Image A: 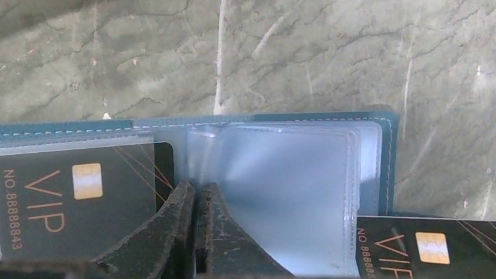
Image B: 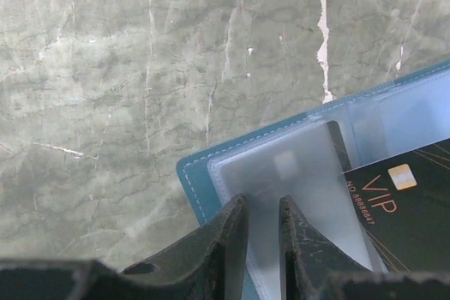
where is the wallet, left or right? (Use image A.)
left
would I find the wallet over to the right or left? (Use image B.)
right
